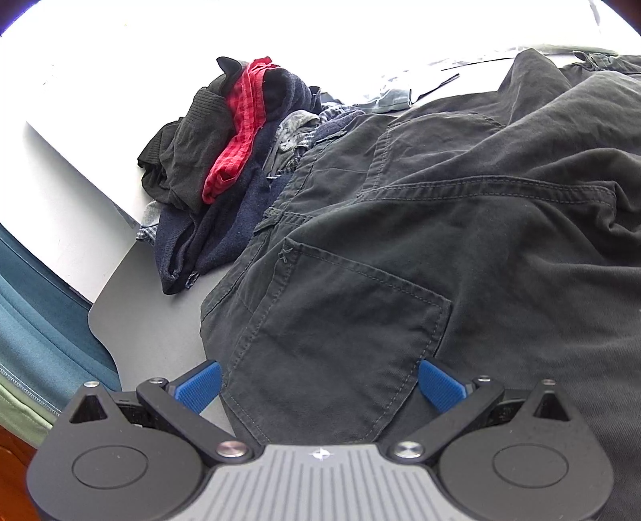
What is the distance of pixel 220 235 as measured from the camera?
16.38 inches

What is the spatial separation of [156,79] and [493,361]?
792 mm

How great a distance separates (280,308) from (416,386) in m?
0.117

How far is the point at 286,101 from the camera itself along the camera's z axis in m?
0.368

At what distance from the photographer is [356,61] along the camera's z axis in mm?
515

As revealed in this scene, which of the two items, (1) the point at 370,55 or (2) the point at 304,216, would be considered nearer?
(2) the point at 304,216

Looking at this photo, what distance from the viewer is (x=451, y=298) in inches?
5.97

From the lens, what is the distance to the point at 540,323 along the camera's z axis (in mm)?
116

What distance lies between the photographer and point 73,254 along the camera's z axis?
50.8 cm

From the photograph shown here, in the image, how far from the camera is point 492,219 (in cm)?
13.6

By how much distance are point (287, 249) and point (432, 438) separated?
0.188m

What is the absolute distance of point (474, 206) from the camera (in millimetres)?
145

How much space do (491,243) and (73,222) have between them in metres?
0.739

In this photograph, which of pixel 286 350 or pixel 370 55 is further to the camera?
pixel 370 55

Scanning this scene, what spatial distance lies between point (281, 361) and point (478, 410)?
154 millimetres

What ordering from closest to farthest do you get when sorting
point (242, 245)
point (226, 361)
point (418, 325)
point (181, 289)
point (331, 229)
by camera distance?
point (418, 325), point (331, 229), point (226, 361), point (242, 245), point (181, 289)

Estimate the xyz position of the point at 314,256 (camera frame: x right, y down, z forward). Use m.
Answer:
(-0.003, -0.024, 0.216)

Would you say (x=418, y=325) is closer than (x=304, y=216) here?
Yes

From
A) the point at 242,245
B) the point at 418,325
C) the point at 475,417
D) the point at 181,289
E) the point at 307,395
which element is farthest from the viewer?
the point at 181,289

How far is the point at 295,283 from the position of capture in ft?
0.731

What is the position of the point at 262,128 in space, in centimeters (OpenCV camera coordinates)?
(-8.2, -23.2, 38.1)

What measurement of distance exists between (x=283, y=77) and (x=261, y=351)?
1.208 ft

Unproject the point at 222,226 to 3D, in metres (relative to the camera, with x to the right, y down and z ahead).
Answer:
(-0.141, -0.093, 0.417)
